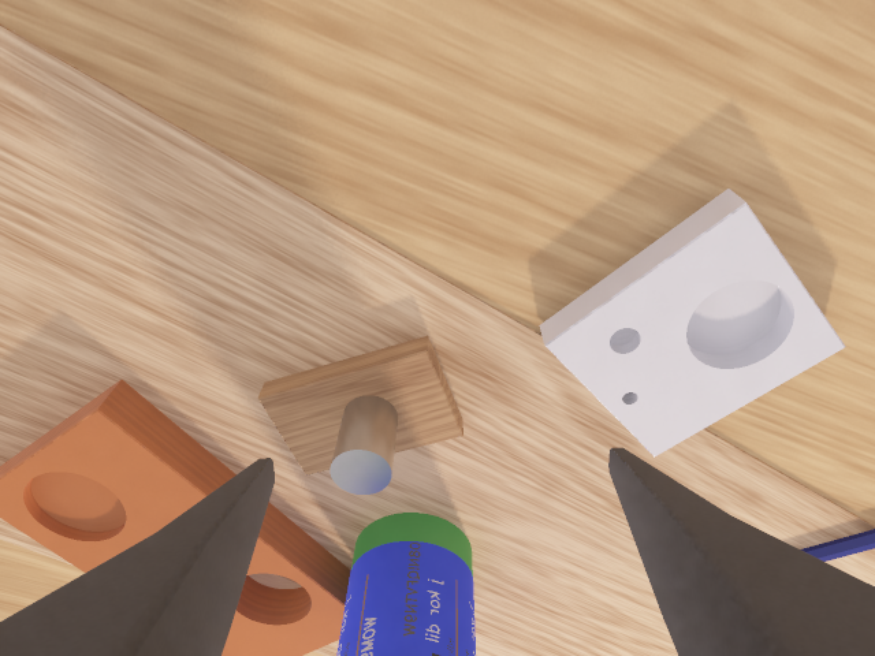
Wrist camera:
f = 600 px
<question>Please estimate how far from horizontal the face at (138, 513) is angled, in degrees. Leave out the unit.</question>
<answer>0</answer>
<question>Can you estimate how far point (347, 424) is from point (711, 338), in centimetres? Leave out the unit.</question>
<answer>13</answer>
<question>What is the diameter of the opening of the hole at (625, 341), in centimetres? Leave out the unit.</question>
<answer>1</answer>
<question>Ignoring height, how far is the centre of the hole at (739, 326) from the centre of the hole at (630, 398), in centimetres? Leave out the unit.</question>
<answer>4</answer>
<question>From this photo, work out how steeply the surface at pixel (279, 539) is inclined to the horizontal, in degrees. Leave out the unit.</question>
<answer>90</answer>
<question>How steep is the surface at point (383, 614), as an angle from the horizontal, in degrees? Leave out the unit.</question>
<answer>90</answer>
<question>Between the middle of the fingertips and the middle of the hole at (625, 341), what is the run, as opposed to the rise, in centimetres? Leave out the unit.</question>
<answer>6</answer>
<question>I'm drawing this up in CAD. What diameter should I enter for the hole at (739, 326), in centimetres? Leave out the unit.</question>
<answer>3</answer>
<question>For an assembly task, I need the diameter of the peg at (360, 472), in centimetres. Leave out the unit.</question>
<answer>2</answer>
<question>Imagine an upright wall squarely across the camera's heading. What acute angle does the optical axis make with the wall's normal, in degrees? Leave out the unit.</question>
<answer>59</answer>
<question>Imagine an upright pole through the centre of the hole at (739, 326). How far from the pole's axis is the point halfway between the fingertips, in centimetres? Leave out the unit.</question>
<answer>9</answer>
